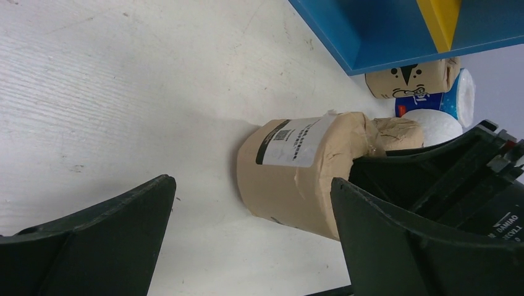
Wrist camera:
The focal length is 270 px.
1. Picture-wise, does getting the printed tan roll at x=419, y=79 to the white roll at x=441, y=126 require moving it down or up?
down
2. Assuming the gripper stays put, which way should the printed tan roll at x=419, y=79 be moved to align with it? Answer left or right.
left
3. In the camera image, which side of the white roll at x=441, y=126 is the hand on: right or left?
left
